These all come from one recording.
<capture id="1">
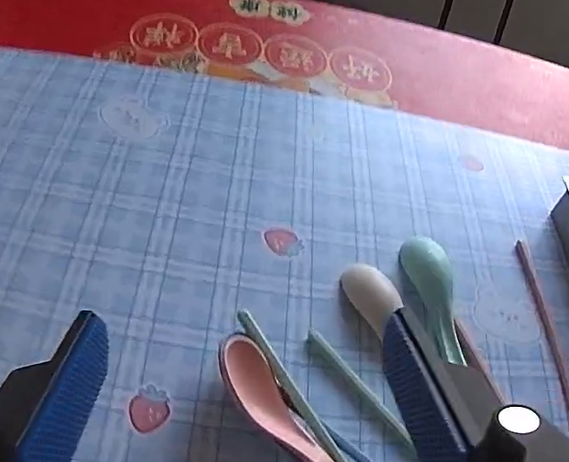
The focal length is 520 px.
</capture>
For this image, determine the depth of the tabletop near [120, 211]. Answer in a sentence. Its depth is about 384mm.
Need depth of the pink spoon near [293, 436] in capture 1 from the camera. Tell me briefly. Somewhere near 289mm.
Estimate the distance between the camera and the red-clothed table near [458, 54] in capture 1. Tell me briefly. Close to 638mm.
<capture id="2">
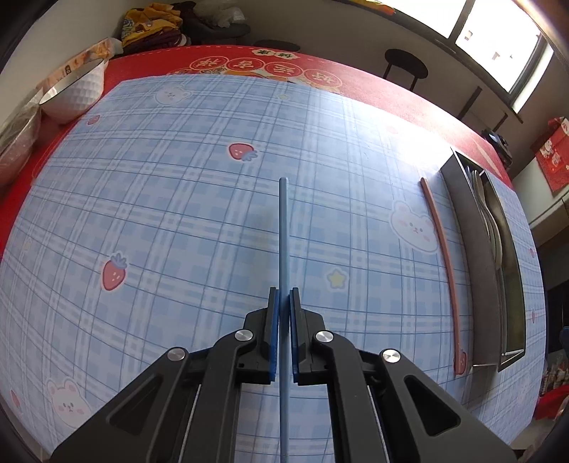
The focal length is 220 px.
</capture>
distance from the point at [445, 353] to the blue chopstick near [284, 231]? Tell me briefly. Straight line: 186mm.
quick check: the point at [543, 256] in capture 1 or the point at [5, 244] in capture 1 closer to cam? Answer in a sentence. The point at [5, 244] in capture 1 is closest.
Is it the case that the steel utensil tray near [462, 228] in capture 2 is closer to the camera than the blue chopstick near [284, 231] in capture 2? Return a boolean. false
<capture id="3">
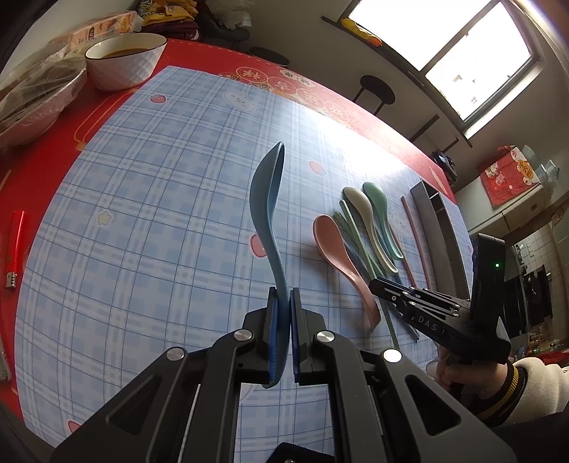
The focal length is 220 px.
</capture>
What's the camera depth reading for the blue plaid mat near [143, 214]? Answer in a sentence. The blue plaid mat near [143, 214] sits about 176mm away.
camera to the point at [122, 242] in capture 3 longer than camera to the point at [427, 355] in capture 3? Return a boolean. false
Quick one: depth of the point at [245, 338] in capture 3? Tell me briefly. Maybe 77mm.
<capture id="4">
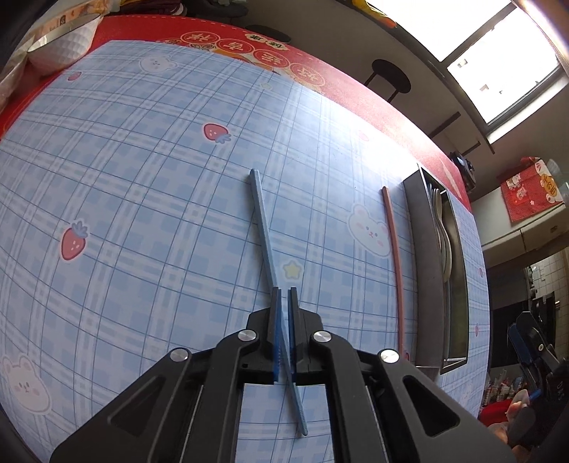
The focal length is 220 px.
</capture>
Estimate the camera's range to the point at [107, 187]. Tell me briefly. Roughly 127mm.
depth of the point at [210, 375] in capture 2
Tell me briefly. Looks like 55mm.
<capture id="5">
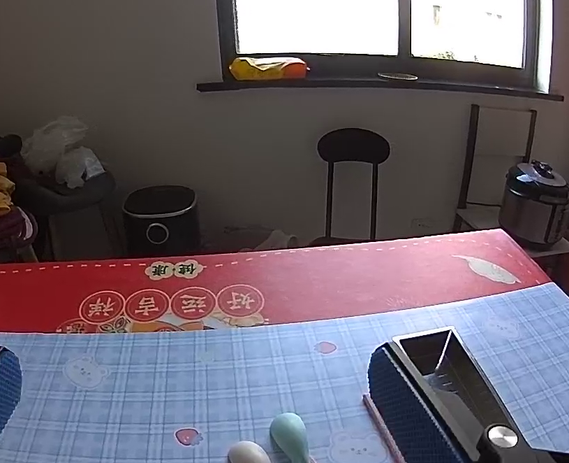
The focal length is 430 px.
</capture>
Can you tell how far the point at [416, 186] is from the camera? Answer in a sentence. I'd say 1626mm.
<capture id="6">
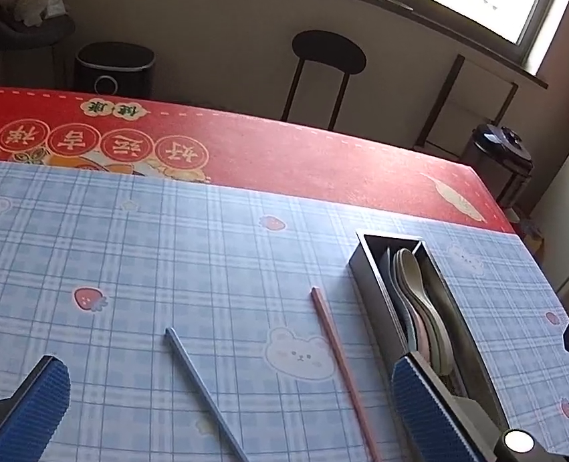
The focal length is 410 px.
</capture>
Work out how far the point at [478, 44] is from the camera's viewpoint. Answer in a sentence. That's 1378mm.
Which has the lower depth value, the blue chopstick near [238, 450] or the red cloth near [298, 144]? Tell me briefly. the blue chopstick
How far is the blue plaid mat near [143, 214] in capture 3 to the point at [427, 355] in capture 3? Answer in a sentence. My estimate is 427mm.
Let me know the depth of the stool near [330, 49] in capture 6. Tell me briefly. About 1227mm from the camera.
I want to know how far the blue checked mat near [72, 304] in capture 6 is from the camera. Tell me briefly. Looks like 308mm.
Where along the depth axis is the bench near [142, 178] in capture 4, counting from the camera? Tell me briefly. Approximately 143mm.
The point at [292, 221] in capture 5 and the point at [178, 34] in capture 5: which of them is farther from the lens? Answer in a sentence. I'd go with the point at [292, 221] in capture 5.
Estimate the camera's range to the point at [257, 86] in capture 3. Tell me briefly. 363mm from the camera.
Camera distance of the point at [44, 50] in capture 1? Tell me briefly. 486mm or so.
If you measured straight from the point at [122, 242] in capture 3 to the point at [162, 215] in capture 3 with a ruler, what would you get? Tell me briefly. About 48mm.
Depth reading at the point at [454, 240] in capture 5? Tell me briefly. Looks like 845mm.
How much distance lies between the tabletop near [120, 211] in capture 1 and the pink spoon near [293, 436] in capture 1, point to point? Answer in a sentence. It comes to 210mm.
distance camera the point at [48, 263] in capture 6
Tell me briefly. 329mm or so.
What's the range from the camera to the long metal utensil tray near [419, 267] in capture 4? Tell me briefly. Depth: 234mm.
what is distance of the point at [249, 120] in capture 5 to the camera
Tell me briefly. About 1384mm.
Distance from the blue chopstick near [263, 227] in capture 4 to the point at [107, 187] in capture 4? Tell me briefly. 132mm or so.
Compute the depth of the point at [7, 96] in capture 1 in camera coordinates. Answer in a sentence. Its depth is about 434mm.
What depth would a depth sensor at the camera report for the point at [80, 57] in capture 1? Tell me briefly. Maybe 488mm.
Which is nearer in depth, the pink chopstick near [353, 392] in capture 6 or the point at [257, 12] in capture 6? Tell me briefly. Should be the pink chopstick near [353, 392] in capture 6.
